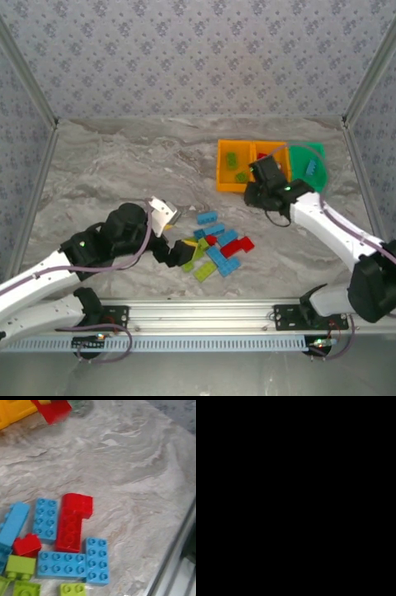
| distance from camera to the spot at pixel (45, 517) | 32 centimetres |
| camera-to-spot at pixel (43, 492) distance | 36 centimetres |
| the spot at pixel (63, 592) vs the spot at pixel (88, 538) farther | the spot at pixel (88, 538) |
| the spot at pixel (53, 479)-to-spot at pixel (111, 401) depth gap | 19 centimetres |
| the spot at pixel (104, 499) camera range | 40 centimetres |
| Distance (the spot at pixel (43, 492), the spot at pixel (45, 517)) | 6 centimetres |
